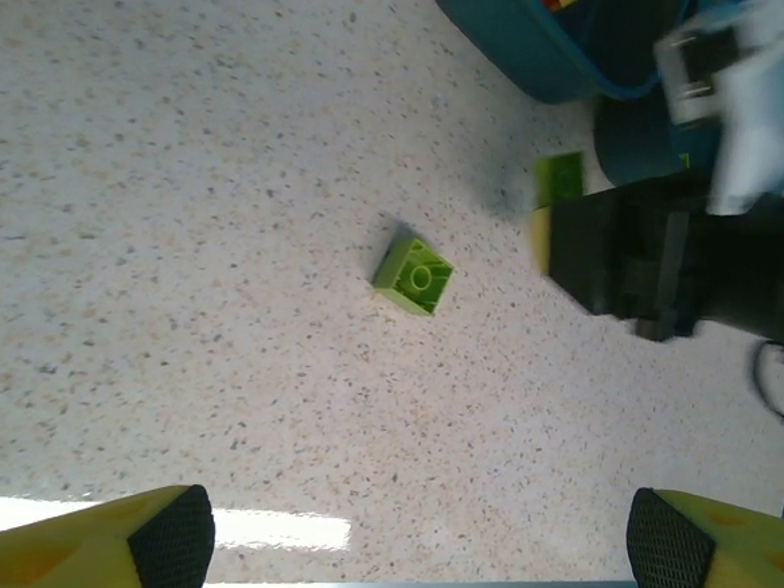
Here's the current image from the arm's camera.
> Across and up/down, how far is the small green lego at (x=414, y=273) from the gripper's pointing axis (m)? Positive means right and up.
-0.004, -0.034
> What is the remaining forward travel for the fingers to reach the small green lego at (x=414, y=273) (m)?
0.201
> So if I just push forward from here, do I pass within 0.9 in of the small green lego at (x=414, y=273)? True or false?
False
